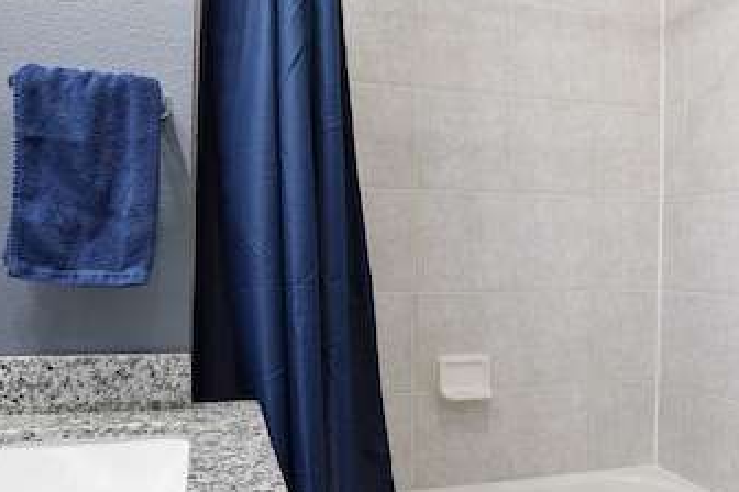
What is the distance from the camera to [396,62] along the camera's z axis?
198 cm

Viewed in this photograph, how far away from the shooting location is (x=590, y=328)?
210cm

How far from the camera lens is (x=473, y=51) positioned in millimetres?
2035

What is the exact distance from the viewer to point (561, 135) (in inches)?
82.4

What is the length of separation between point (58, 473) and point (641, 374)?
1779mm

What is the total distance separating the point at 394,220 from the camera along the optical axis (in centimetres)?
198

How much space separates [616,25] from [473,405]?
4.33 ft

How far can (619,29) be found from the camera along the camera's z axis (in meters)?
2.15

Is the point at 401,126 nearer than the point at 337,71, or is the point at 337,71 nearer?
the point at 337,71

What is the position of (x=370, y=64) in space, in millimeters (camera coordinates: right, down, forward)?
(13, -523, 1967)

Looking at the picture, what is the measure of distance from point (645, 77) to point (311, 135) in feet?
4.73

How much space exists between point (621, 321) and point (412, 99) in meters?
0.99

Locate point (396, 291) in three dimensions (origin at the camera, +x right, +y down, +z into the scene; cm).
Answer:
(9, 13, 198)

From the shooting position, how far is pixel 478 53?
80.3 inches

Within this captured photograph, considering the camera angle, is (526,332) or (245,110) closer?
(245,110)

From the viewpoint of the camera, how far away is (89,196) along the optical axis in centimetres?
113

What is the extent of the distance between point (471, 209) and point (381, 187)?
29cm

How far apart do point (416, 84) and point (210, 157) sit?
881 millimetres

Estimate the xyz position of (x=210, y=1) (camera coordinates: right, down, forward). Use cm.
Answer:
(-28, -45, 129)

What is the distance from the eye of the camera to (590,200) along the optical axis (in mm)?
2110

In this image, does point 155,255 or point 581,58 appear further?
point 581,58
